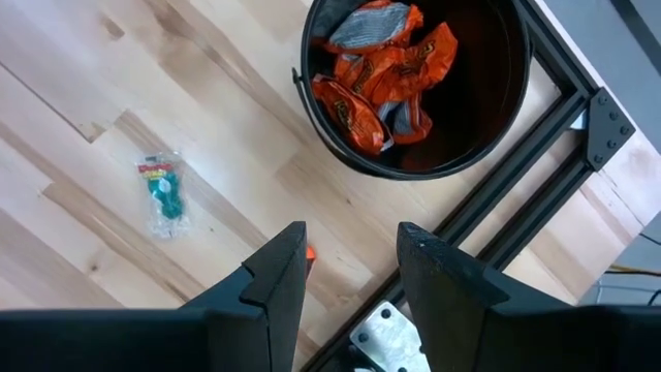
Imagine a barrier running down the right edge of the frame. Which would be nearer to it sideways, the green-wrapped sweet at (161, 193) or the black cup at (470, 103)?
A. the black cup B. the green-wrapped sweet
A.

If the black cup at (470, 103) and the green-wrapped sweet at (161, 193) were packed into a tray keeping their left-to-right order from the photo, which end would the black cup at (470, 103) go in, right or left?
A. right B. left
A.

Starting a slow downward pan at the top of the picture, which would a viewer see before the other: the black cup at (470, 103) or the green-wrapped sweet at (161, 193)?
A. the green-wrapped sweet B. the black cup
B.

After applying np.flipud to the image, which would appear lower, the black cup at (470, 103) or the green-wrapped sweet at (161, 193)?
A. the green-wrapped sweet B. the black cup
B.

